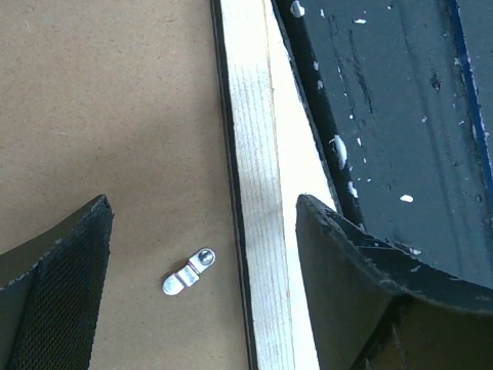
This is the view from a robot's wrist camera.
**Is 6.1 cm more than the distance from the fingertips to the small metal clip at (x=179, y=280)? Return a boolean.**
True

